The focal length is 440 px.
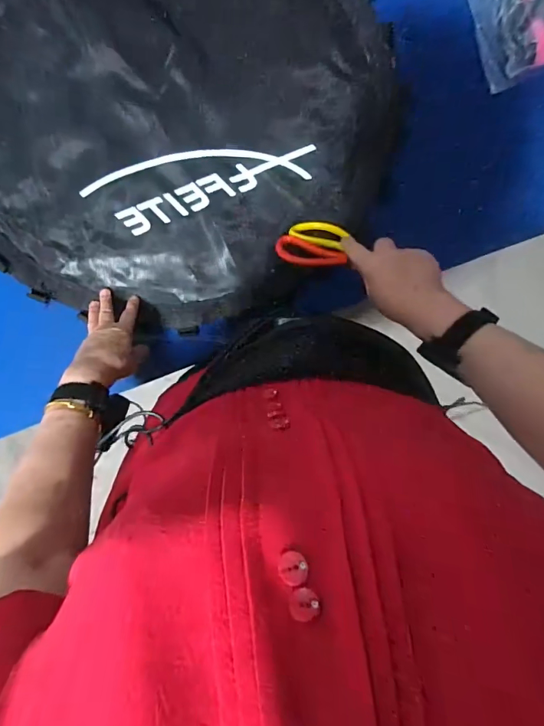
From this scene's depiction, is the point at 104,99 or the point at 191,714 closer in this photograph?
the point at 191,714

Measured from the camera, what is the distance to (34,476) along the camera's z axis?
1.392ft

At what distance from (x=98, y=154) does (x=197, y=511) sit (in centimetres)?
63.6

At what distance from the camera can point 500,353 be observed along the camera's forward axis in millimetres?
479

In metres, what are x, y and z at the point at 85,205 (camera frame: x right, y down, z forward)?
(-0.305, -0.260, 0.645)

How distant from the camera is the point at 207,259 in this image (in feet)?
2.24

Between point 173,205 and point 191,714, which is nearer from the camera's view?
point 191,714

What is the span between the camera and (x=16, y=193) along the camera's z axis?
630 mm

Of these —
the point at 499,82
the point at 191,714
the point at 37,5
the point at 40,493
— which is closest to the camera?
the point at 191,714

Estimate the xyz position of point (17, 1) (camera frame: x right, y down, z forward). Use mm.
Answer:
(-404, -576, 561)

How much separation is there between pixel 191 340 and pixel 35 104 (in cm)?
46.4

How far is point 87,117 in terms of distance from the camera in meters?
0.62

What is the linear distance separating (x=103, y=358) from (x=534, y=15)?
79.0cm

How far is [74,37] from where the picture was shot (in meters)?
0.59

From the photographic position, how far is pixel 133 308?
0.66 meters

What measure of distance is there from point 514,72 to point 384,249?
385 mm

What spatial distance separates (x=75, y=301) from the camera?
2.221 feet

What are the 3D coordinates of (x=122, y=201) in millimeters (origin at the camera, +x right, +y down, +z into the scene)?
(-245, -267, 652)

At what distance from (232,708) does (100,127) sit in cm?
72.8

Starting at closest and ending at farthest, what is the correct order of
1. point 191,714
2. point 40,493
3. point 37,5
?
point 191,714 < point 40,493 < point 37,5

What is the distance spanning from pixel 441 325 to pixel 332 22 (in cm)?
52.2

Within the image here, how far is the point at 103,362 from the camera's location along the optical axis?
21.34 inches
